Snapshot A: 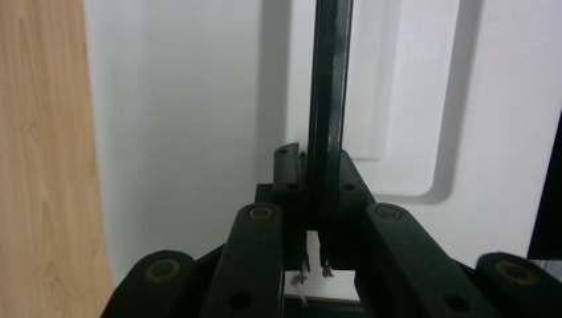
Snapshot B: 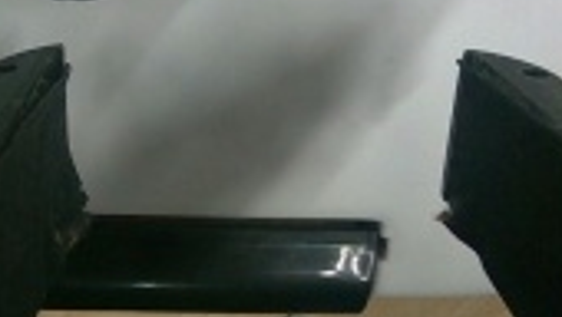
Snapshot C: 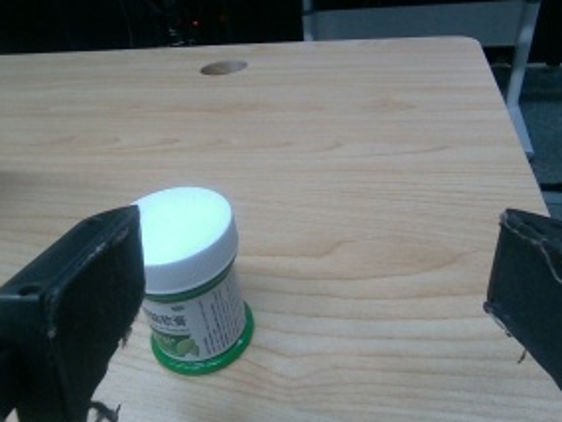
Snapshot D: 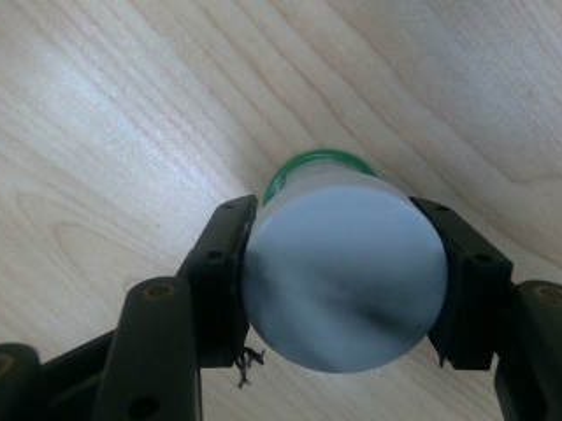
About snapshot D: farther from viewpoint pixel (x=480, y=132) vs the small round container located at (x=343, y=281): pixel (x=480, y=132)
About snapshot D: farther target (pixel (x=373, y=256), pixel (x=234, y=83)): pixel (x=234, y=83)
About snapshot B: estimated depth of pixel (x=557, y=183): 83mm
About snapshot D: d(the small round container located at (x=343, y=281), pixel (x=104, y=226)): 89mm
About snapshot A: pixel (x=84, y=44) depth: 263mm
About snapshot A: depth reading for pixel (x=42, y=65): 269mm
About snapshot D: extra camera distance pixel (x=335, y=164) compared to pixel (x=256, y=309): 38mm
